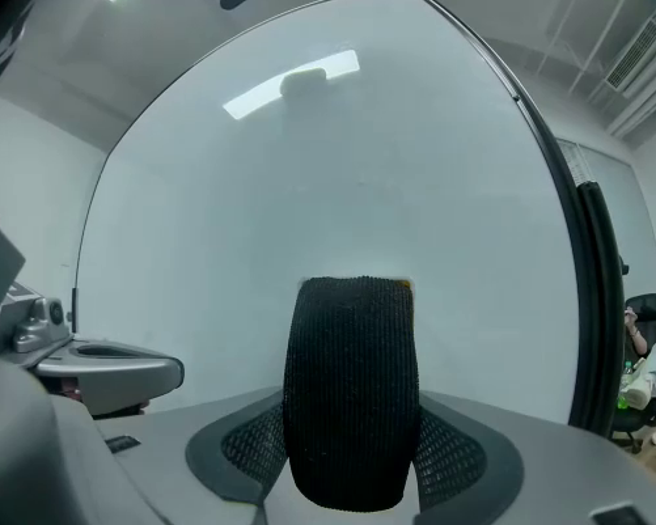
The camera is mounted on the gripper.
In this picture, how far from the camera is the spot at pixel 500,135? 11 centimetres
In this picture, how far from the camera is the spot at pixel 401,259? 11 centimetres
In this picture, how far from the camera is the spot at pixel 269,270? 13 centimetres
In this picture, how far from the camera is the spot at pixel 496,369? 7 centimetres
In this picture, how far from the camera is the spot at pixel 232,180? 17 centimetres
